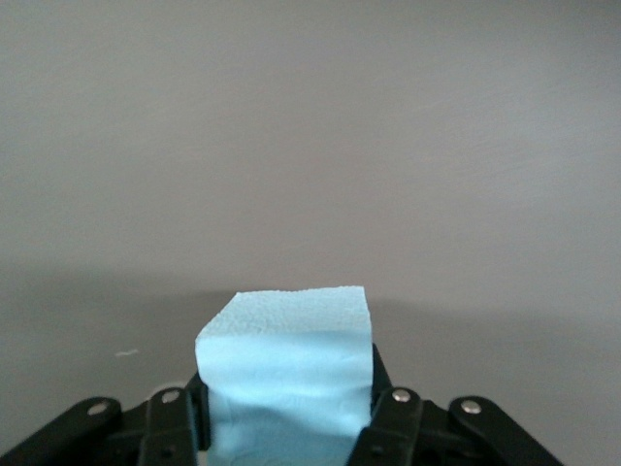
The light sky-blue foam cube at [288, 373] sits 120 mm from the camera.
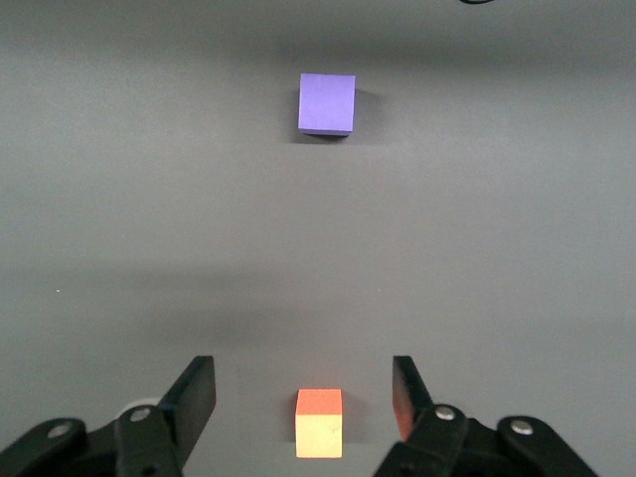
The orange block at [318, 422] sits 496 mm from the camera.
